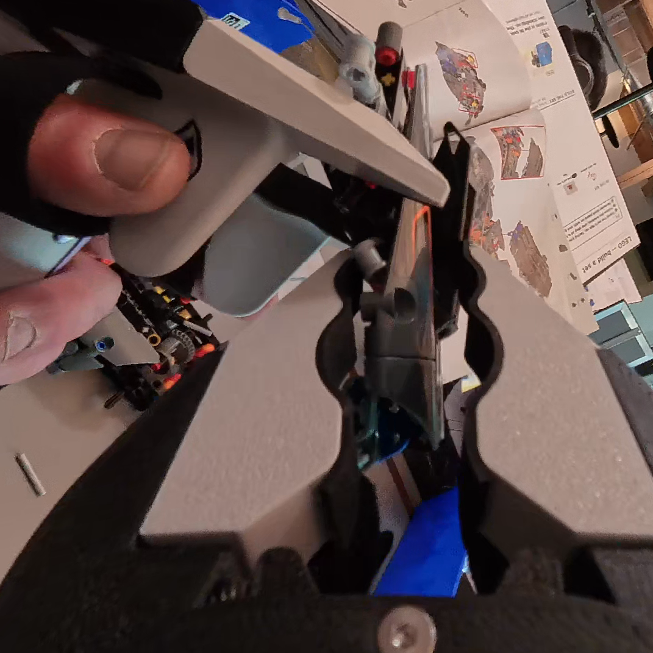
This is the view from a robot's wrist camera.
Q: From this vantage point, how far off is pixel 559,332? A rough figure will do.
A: The depth is 9 centimetres.
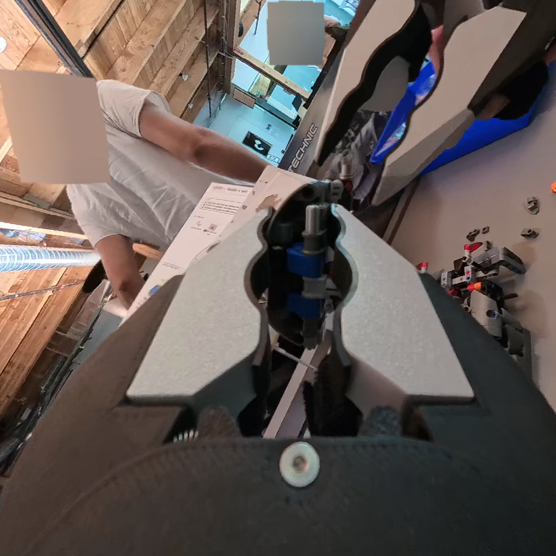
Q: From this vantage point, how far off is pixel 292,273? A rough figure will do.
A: The depth is 12 centimetres.
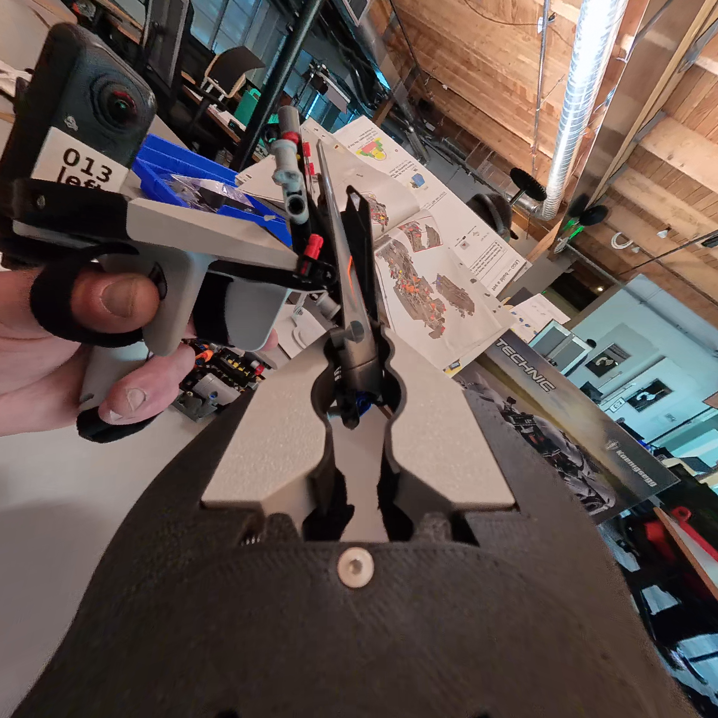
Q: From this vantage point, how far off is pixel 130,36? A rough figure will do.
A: The depth is 282 centimetres.
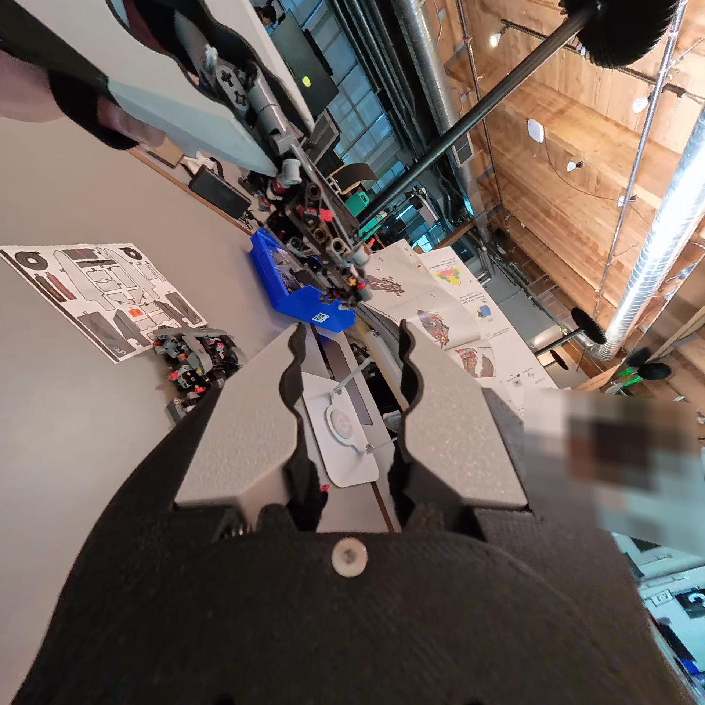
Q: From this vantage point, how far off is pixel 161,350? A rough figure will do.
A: The depth is 36 centimetres.
